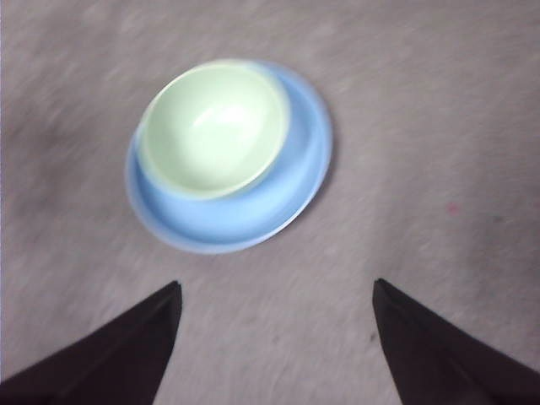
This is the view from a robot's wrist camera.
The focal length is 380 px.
Which direction on screen, down or up, brings the green bowl @ (x=214, y=128) to the blue plate @ (x=233, y=223)?
down
Is your hand currently to the left of the green bowl @ (x=214, y=128)? Write 1 for yes and 0 for no.
0
Quick check: is the hand left or right of the blue plate @ (x=233, y=223) in the frame?
right
Does forward motion of 11 cm put the gripper's fingertips on the near side of the point level with the blue plate @ (x=233, y=223)? Write 1 for yes and 0 for no.
1
